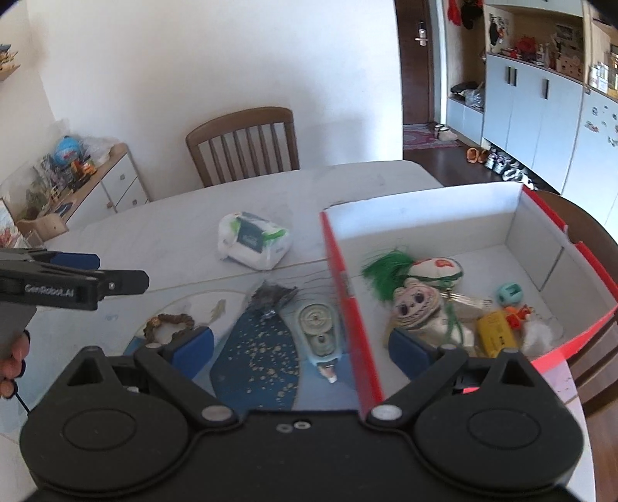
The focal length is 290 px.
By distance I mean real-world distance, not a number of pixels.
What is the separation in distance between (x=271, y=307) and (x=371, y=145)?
1.19m

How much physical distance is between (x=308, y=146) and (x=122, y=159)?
33.48 inches

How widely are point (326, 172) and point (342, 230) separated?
31.1 cm

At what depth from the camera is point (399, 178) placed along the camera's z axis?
52.9 cm

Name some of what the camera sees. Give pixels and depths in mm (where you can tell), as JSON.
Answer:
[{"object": "bead bracelet", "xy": [168, 319]}, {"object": "red box", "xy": [343, 293]}, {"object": "tissue pack", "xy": [253, 239], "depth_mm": 397}]

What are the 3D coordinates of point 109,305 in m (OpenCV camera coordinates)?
(-0.325, 0.071, 0.397)

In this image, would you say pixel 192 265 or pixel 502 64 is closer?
pixel 192 265

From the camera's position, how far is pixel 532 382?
5.9 centimetres

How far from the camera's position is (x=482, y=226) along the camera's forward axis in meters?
0.33

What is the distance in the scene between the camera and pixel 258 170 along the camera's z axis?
3.989 ft

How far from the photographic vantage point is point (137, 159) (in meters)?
1.14

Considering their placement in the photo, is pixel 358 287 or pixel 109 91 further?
pixel 109 91

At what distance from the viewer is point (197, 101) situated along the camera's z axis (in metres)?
1.02

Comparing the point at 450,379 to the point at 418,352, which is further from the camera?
the point at 418,352

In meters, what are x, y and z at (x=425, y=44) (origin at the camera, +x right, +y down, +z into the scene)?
(1.227, -2.208, 2.078)

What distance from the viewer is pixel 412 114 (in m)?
2.66

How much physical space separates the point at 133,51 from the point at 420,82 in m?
2.72

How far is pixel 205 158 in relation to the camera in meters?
1.13
